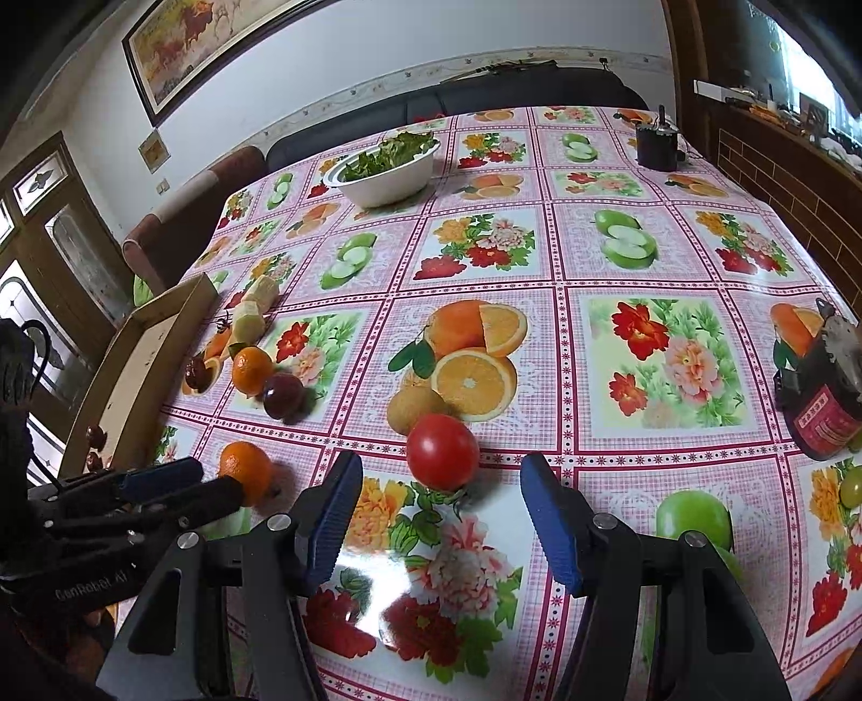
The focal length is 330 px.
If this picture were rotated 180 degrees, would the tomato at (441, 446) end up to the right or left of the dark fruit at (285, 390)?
Left.

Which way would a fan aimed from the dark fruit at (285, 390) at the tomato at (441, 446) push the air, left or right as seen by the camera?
Right.

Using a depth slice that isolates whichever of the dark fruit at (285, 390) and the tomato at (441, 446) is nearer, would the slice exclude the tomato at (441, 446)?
No.

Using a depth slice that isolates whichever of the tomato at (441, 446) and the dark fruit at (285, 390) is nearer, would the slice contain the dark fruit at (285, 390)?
No.

